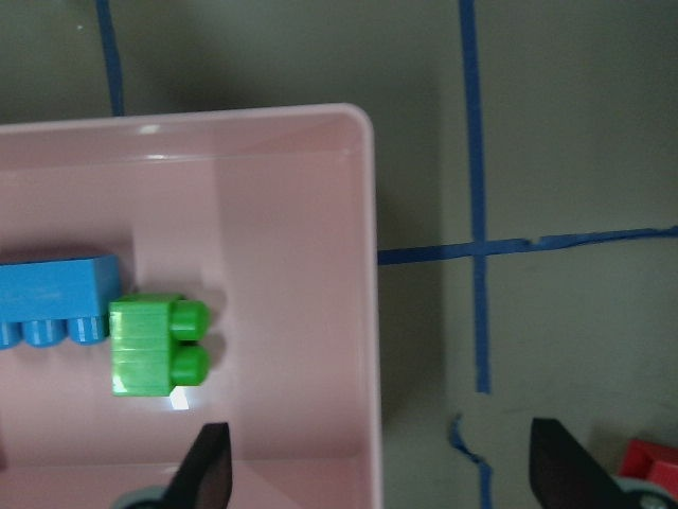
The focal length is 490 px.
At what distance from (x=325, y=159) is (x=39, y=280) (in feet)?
0.66

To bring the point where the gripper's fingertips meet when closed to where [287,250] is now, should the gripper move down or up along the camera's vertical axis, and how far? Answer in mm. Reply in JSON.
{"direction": "up", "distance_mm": 60}

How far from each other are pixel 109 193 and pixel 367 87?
0.19 m

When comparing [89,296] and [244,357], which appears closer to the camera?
[89,296]

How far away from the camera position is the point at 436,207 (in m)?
0.34

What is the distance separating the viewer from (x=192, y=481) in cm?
11.3

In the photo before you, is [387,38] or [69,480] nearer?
[387,38]

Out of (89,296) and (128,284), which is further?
(128,284)

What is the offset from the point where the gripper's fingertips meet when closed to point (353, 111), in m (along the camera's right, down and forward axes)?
(-0.006, -0.125, 0.071)

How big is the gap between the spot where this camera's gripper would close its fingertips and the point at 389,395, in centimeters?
20.1

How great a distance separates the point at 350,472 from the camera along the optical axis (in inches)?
13.57

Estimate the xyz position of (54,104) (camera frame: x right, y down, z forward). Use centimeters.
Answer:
(-19.8, -10.4, 33.9)

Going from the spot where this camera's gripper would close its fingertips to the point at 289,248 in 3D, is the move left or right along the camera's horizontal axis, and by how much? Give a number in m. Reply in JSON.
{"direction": "left", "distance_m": 0.048}

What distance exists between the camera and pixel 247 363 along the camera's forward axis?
354 mm

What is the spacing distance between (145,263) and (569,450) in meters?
0.30

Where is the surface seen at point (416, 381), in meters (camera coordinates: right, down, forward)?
(0.054, 0.091, 0.354)

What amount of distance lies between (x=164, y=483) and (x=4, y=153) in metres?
0.24

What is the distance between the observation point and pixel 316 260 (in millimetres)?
343

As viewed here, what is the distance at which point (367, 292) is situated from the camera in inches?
9.67

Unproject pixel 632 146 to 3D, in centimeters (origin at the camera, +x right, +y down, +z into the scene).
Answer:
(19.6, -7.3, 33.1)

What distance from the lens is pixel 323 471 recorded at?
348 millimetres

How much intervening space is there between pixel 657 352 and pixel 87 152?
403mm

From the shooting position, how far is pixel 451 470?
1.183ft

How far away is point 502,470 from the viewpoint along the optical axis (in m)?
0.36

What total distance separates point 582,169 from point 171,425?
343 mm
